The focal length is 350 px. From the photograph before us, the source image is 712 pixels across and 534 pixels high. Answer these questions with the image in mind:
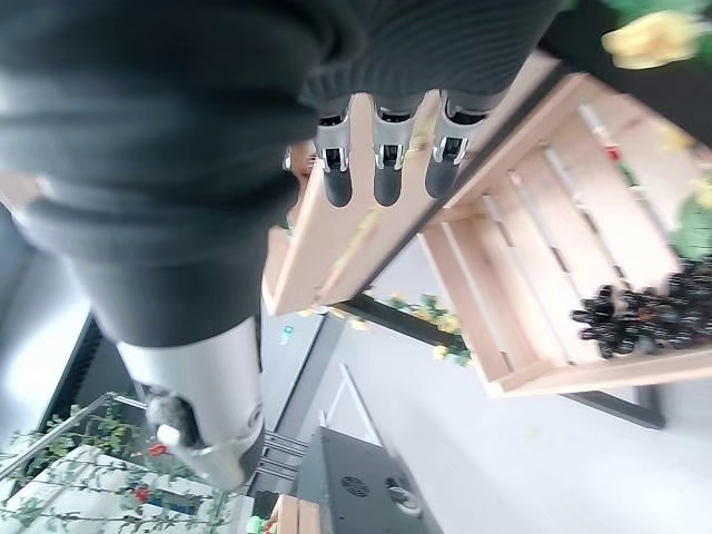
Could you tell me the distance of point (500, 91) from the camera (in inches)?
3.38

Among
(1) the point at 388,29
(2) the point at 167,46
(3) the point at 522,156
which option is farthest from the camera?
(3) the point at 522,156

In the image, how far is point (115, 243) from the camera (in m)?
0.055

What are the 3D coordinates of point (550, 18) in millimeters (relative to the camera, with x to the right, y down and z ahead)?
(40, -51, 67)

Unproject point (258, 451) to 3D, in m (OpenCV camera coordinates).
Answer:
(-0.022, 0.047, 0.098)

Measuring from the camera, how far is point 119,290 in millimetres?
63

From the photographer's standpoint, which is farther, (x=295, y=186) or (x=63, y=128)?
(x=295, y=186)

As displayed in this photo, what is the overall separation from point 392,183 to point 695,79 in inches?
5.95

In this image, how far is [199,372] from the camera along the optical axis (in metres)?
0.076

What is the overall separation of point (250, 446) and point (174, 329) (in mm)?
43

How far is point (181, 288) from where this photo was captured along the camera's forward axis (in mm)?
63

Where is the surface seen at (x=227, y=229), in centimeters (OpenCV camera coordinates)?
(-1.8, -0.9, 5.8)

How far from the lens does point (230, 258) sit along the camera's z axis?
64 millimetres

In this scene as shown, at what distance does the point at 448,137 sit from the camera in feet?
0.472

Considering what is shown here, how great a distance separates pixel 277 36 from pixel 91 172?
0.031 meters

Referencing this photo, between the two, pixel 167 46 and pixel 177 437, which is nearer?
pixel 167 46

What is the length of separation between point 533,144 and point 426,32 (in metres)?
0.421

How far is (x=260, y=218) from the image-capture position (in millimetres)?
61

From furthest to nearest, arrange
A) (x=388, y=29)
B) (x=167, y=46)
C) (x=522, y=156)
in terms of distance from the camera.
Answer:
(x=522, y=156) > (x=388, y=29) > (x=167, y=46)

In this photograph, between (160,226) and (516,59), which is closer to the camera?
(160,226)

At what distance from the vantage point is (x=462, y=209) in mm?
502

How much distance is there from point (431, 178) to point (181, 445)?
15.4cm

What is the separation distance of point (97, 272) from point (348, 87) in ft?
0.207
